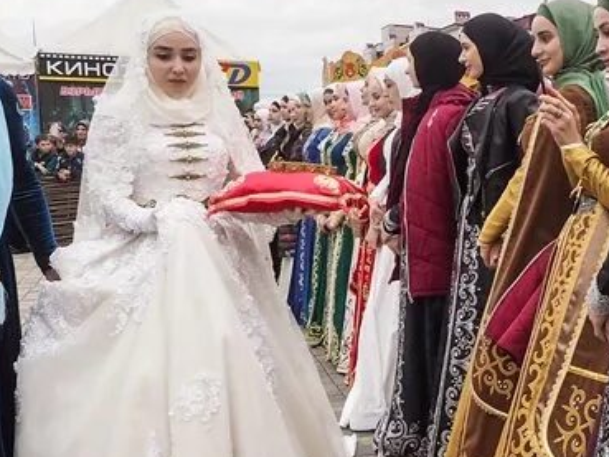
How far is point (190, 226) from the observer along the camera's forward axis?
3.14 metres

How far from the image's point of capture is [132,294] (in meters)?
3.08

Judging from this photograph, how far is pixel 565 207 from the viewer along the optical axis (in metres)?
3.27

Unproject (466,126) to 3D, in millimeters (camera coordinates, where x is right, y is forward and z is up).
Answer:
(687, 4058, 437)

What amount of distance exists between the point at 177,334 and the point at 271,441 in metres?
0.43

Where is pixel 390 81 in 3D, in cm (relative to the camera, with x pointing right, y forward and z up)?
(52, 578, 87)

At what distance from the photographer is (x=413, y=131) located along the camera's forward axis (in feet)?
15.4

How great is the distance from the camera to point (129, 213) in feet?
10.4

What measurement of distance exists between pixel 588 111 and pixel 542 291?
810 mm

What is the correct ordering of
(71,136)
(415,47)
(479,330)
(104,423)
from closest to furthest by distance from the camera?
(104,423) < (479,330) < (415,47) < (71,136)

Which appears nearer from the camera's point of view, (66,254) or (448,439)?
(66,254)

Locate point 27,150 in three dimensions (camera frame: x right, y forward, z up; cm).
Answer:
(-86, 332, 24)

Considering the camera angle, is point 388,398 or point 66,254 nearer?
point 66,254

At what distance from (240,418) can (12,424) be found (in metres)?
0.74

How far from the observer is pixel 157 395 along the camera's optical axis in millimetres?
2922

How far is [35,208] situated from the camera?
3.32m

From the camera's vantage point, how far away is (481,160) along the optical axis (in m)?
3.92

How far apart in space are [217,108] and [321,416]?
1.10 metres

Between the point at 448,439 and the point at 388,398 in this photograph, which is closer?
the point at 448,439

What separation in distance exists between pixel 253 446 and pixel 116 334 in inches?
21.2

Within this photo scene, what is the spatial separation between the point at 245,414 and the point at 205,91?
1.11 metres

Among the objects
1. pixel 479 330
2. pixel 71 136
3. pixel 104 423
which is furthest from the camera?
pixel 71 136

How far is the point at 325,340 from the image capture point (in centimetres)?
691
